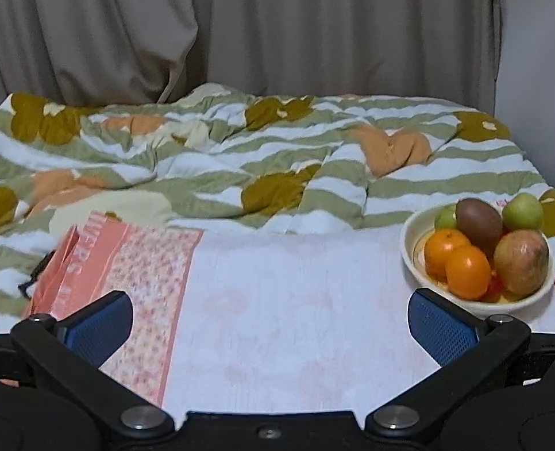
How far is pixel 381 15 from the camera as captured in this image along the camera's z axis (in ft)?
4.588

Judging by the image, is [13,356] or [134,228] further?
[134,228]

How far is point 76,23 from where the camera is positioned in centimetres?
128.1

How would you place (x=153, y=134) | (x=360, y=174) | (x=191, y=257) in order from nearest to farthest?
(x=191, y=257), (x=360, y=174), (x=153, y=134)

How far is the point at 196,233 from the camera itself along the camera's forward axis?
24.43 inches

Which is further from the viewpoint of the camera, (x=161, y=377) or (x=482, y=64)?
(x=482, y=64)

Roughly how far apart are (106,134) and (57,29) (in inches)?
21.85

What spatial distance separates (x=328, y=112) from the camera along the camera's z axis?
1.303 meters

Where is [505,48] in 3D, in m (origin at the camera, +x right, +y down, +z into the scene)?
(0.816, -0.612, 1.270)

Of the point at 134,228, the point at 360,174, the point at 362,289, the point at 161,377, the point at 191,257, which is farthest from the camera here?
the point at 360,174

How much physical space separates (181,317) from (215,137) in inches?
33.65

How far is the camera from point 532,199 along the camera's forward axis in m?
0.468

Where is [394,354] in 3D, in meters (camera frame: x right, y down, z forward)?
(0.117, 0.130, 0.406)

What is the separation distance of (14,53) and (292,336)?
1589 mm

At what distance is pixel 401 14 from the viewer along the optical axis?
4.546 feet

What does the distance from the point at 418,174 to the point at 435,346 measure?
971 mm

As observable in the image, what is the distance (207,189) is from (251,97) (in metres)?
0.575

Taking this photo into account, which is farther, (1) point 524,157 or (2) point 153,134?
(2) point 153,134

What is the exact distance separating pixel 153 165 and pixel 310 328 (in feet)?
2.614

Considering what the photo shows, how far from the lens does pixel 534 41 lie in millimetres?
1081

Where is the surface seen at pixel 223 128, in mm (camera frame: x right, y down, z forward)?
(-160, -289, 1252)

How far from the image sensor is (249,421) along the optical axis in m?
0.064

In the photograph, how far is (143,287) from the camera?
501 mm
